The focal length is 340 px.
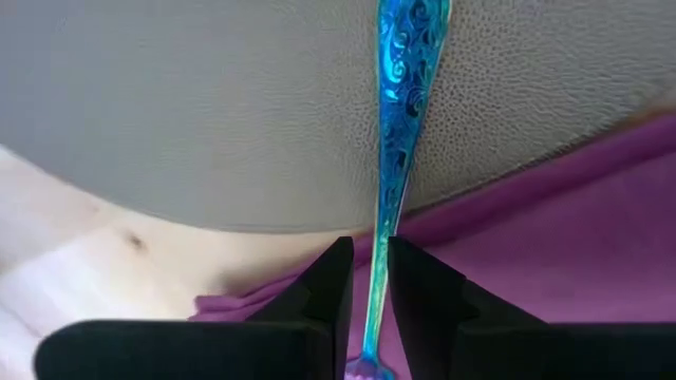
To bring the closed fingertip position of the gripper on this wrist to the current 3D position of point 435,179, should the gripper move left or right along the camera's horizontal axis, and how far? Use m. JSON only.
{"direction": "right", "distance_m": 0.023}

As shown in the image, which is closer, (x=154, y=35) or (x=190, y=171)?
(x=154, y=35)

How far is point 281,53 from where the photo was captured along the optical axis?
111 mm

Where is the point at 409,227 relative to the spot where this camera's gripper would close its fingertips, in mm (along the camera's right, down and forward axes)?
(15, -6, 17)

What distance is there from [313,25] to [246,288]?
11.7 centimetres

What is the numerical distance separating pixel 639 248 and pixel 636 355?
9.6 cm

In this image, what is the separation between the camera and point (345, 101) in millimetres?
113

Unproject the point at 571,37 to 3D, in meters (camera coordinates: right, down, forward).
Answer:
(0.063, -0.043, 0.092)

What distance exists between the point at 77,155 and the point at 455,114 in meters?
0.16

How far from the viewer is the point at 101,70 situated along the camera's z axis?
12.9cm

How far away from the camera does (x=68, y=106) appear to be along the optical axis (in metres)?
0.14

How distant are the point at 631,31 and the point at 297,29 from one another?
92mm

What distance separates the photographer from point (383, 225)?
0.12m

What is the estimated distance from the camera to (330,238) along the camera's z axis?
138 mm

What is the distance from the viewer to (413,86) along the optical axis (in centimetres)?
10.5

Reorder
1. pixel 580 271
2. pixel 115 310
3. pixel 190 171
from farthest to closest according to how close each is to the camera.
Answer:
pixel 115 310 → pixel 190 171 → pixel 580 271

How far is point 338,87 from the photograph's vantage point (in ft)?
0.37

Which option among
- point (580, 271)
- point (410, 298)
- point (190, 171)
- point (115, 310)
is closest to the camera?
point (410, 298)

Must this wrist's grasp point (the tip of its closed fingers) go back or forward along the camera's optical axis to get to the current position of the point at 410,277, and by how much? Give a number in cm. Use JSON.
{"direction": "back", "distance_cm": 2.8}

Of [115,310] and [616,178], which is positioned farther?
[115,310]

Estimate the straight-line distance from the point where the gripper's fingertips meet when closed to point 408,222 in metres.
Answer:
0.02

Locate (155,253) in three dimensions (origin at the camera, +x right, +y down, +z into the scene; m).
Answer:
(-0.090, 0.029, 0.165)

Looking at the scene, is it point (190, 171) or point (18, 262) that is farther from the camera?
point (18, 262)

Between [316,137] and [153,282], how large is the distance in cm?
12.2

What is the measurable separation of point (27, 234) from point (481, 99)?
0.23 meters

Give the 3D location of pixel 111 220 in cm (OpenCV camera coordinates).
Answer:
(-11.0, 1.3, 16.3)

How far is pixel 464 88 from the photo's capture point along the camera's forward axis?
0.10 m
